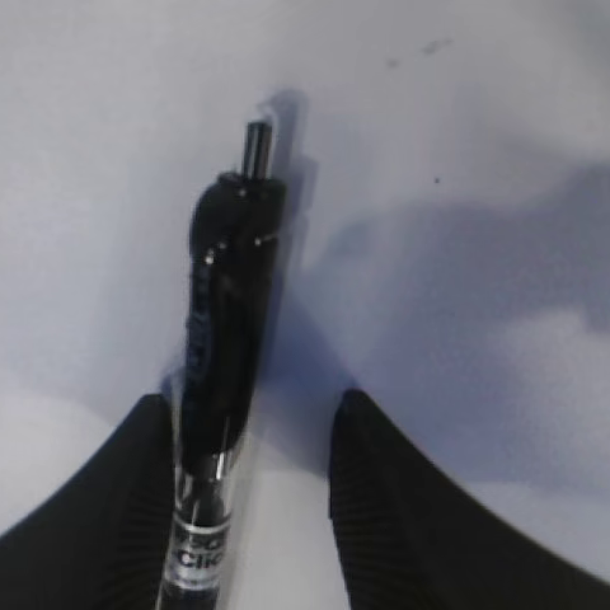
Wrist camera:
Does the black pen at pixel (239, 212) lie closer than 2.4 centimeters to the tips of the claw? Nope
